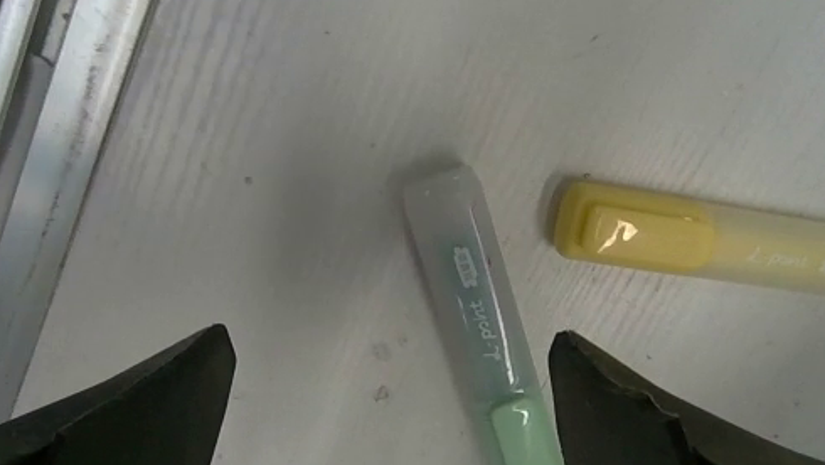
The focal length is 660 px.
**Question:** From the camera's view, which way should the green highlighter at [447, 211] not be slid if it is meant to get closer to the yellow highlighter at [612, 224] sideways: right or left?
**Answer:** left

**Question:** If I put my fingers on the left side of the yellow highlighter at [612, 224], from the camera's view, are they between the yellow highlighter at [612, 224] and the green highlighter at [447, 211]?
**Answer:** yes

